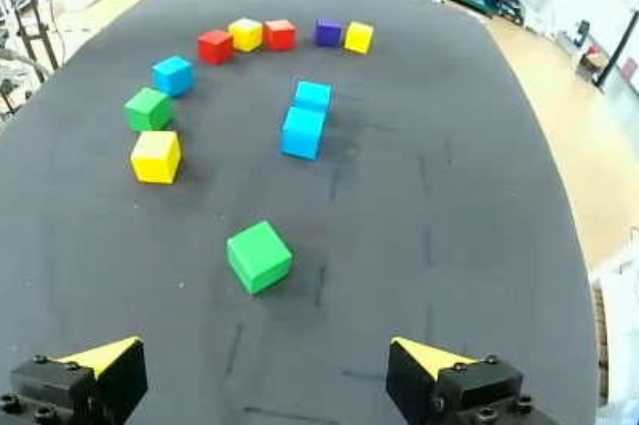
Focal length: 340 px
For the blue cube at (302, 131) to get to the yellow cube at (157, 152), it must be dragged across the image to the left.
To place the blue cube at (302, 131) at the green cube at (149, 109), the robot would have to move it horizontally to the left in the image.
